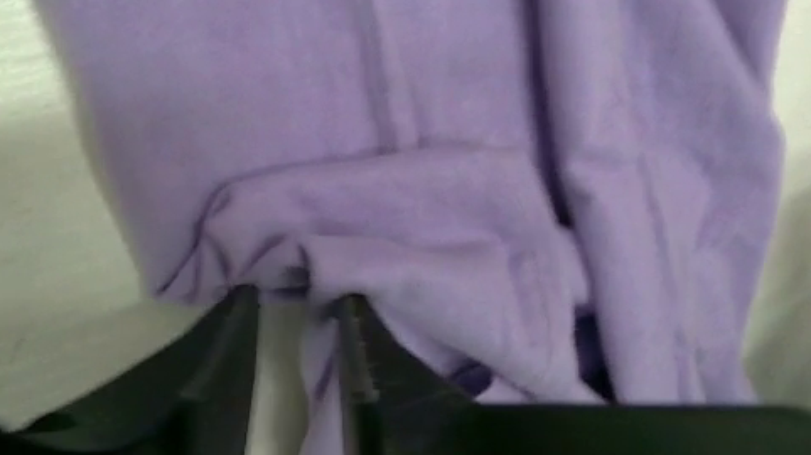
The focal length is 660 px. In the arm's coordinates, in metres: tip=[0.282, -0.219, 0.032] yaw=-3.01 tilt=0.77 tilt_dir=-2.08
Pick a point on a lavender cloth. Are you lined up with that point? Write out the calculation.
Lavender cloth: at (467, 71)
Spot straight below the gripper: (280, 292)
Offset right in the image: about 0.058 m
Offset up in the image: about 0.049 m
Image right, in the arm's axes = (cos(yaw), sin(yaw)) = (cos(-3.01), sin(-3.01)) = (-0.991, -0.131)
Image up, in the arm's axes = (-sin(yaw), cos(yaw)) = (0.131, -0.991)
Move = offset right * image right + offset up * image up = 0.058 * (-0.991, -0.131) + 0.049 * (0.131, -0.991) = (-0.051, -0.056) m
Target = tip + move = (0.282, -0.219) + (-0.051, -0.056) = (0.231, -0.275) m
Length of the move = sqrt((-0.051)^2 + (-0.056)^2) = 0.076 m
Lined up (within 0.02 m)? 0.076 >= 0.02, so no
